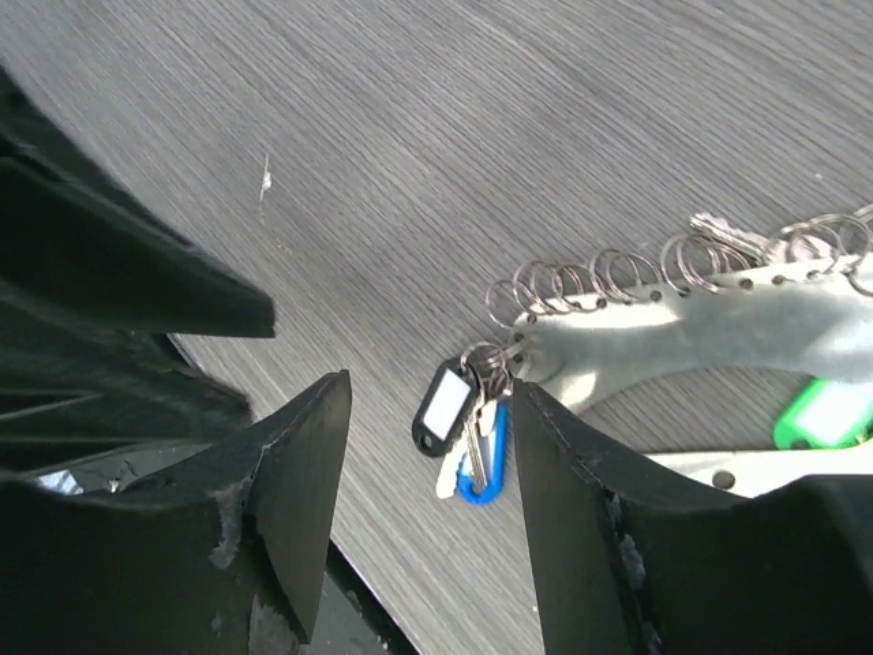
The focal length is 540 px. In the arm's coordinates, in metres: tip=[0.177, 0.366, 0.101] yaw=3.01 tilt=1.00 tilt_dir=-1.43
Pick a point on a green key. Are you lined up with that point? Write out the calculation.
Green key: pixel (832, 415)
Spot straight below the gripper: (507, 382)
Offset right in the image ~ 0.115 m
Offset up in the image ~ -0.009 m
Image right, in the arm's axes = (cos(yaw), sin(yaw)) = (cos(3.01), sin(3.01)) = (-0.991, 0.131)
Image up, in the arm's axes = (-sin(yaw), cos(yaw)) = (-0.131, -0.991)
Move = offset right * image right + offset up * image up = 0.115 * (-0.991, 0.131) + (-0.009) * (-0.131, -0.991) = (-0.113, 0.024) m
New position = tip + move = (0.177, 0.366) + (-0.113, 0.024) = (0.064, 0.390) m
Length of the move = sqrt((-0.113)**2 + 0.024**2) = 0.116 m
Lined up (within 0.02 m)? 0.116 >= 0.02, so no
